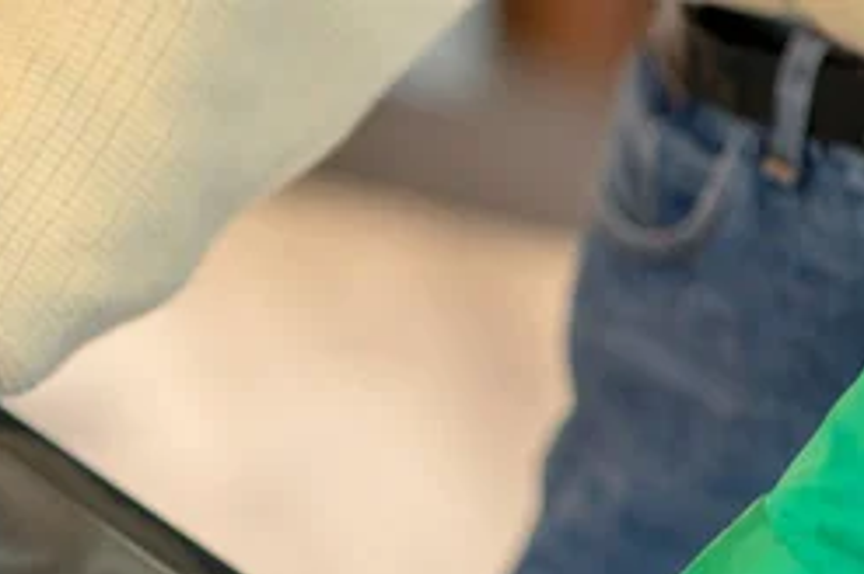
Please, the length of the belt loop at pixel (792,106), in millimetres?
55 millimetres
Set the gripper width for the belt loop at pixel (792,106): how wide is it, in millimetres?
14 millimetres
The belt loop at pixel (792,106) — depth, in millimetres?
1413 millimetres
